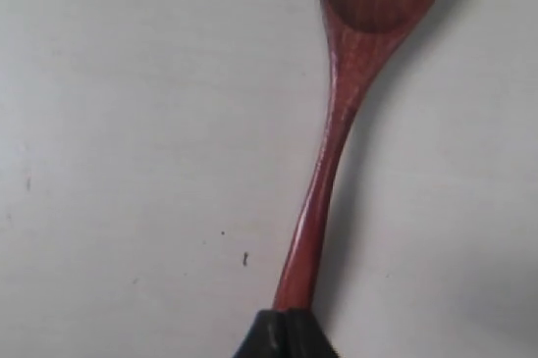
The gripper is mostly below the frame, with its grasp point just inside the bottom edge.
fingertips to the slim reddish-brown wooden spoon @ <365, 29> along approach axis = 6.2 centimetres
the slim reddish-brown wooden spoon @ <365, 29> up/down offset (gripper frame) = 7.3 centimetres up
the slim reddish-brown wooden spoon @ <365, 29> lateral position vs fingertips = 2.5 centimetres right
